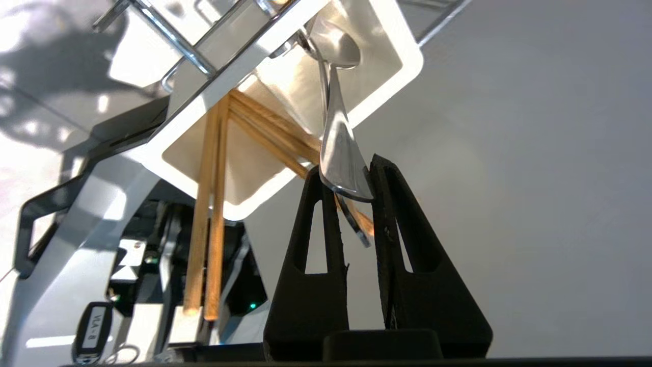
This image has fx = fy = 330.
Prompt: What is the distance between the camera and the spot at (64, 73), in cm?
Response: around 63.8 centimetres

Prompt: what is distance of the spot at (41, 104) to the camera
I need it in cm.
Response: around 65.0 centimetres

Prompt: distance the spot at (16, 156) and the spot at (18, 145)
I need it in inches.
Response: around 1.1 inches

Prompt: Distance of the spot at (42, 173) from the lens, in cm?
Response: around 71.2 centimetres

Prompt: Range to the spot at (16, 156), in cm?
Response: around 67.9 centimetres

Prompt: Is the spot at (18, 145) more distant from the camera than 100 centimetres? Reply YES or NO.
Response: NO

